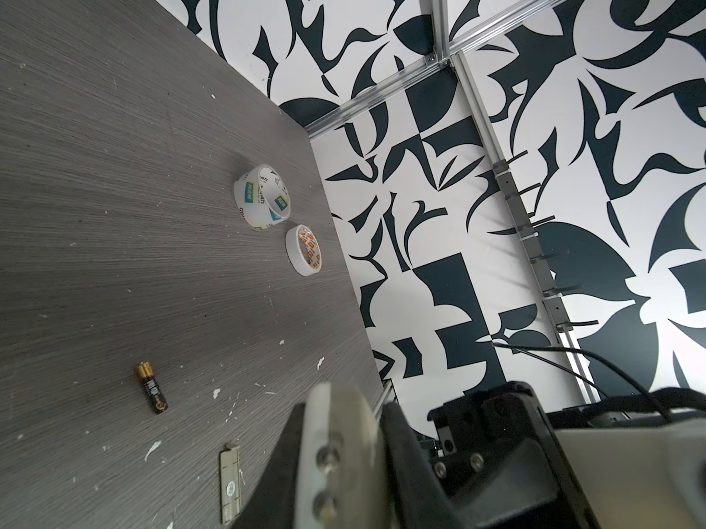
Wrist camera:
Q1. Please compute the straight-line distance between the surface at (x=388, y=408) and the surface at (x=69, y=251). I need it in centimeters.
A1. 27.8 centimeters

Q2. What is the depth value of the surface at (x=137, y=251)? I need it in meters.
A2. 0.278 meters

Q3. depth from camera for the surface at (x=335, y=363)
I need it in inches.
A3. 23.0 inches

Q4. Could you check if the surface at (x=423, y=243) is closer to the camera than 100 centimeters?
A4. yes

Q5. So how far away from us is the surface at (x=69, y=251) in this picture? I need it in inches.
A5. 8.9 inches

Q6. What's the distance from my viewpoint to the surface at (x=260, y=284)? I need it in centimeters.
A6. 44.1 centimeters

